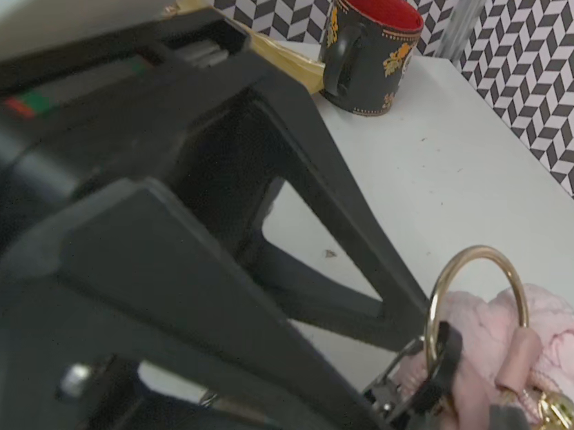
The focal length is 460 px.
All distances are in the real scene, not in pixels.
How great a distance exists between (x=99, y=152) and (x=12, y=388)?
0.037 m

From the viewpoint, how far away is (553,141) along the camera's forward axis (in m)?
0.577

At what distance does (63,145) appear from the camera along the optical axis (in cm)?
8.3

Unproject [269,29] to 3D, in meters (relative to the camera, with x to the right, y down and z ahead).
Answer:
(-0.019, -0.231, 0.623)

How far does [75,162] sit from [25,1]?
22mm

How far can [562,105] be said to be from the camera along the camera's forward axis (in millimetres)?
556

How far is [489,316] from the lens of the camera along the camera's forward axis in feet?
0.390

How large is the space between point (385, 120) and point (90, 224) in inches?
20.94

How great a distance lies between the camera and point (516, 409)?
3.09 inches

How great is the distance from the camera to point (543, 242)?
0.490m

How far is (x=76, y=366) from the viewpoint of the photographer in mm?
95

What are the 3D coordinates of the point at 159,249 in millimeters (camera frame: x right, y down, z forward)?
(-19, 5, 85)

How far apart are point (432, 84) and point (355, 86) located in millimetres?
222

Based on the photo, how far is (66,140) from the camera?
8.4 centimetres

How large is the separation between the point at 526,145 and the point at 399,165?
9.90 inches

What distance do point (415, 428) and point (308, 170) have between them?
6.0 centimetres

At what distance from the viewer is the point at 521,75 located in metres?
0.611

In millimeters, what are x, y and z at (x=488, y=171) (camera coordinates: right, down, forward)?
(263, -51, 561)
